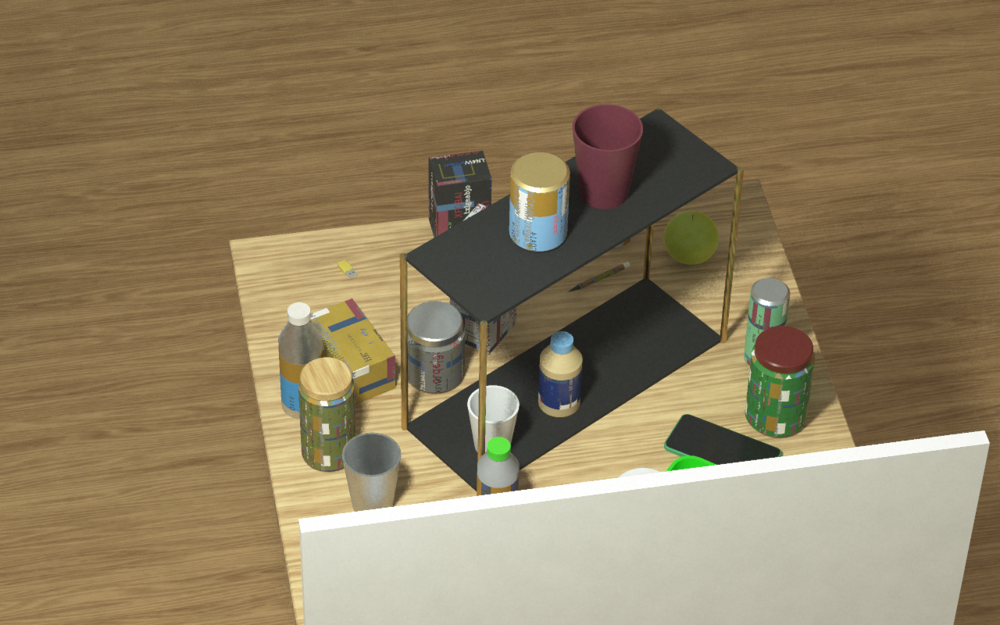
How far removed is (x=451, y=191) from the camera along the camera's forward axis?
4161 mm

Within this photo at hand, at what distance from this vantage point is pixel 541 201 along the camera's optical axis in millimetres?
3701

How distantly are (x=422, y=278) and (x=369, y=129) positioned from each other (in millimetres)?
1606

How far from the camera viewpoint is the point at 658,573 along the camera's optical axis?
3480mm

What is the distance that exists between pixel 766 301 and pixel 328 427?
0.612 m

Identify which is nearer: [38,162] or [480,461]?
[480,461]

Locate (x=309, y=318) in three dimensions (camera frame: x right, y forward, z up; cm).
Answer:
(-24.9, 389.4, -0.8)

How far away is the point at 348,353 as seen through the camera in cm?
399.4

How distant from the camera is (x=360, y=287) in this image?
4175 mm

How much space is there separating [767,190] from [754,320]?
1.671 meters

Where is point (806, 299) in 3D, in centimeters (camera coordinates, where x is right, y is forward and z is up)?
(56.1, 545.2, 2.4)

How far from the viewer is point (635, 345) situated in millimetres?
4097

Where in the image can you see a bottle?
[560, 376]

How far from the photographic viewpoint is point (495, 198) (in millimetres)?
5629

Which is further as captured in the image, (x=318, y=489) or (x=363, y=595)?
(x=318, y=489)

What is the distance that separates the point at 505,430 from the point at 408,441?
149 mm

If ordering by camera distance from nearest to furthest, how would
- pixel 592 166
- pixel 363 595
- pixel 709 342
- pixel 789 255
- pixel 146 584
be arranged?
pixel 363 595 < pixel 592 166 < pixel 709 342 < pixel 146 584 < pixel 789 255

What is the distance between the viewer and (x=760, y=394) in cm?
394.0
